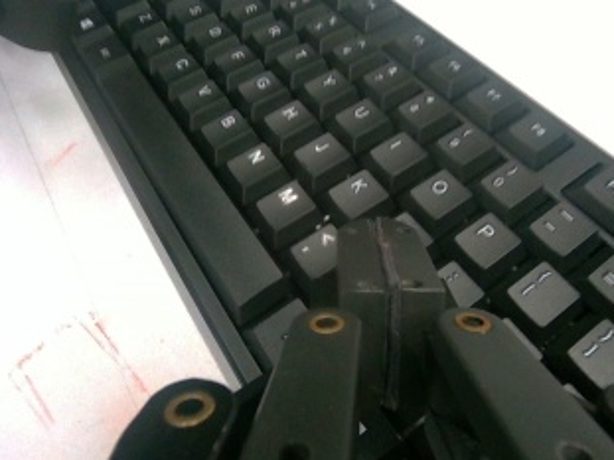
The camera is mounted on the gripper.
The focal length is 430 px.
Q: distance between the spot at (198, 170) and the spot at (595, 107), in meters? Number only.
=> 0.155
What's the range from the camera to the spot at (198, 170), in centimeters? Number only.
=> 13.7
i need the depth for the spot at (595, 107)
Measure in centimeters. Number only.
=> 16.4
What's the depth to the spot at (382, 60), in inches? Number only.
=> 6.1
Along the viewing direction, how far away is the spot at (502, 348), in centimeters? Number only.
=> 6.1
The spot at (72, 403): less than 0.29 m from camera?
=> Yes.
